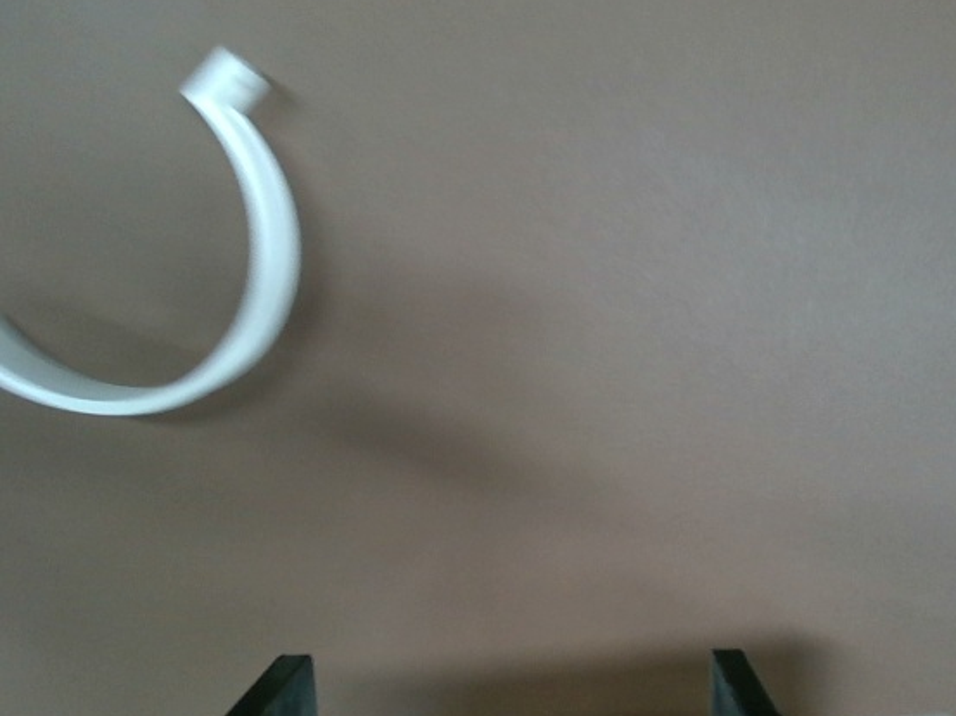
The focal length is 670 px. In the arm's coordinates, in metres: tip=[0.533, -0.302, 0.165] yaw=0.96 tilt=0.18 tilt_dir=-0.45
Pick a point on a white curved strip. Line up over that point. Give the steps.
White curved strip: pixel (225, 87)
Spot straight below the gripper: (526, 449)
Offset right in the picture ≈ -0.117 m
Offset up in the picture ≈ 0.164 m
Picture right, in the arm's axes = (cos(yaw), sin(yaw)) = (cos(0.96), sin(0.96)) = (0.574, 0.819)
Picture up, in the arm's axes = (-sin(yaw), cos(yaw)) = (-0.819, 0.574)
Move = offset right * picture right + offset up * picture up = -0.117 * (0.574, 0.819) + 0.164 * (-0.819, 0.574) = (-0.201, -0.002) m
New position = tip + move = (0.533, -0.302) + (-0.201, -0.002) = (0.332, -0.304) m
Distance to move = sqrt((-0.201)^2 + (-0.002)^2) = 0.201 m
Lined up before moving (within 0.02 m)? 0.201 >= 0.02, so no
